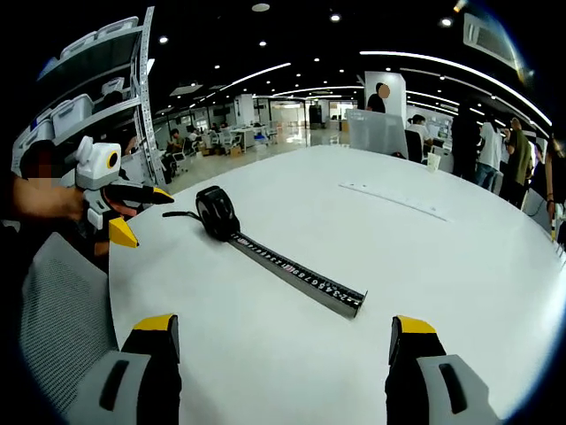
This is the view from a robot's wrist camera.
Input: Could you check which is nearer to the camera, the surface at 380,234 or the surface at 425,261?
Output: surface at 425,261
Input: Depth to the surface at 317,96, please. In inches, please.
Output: 194.2
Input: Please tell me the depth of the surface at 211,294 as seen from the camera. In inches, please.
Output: 8.6
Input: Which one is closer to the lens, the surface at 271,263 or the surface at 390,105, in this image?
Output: surface at 271,263
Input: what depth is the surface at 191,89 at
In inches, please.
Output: 153.4
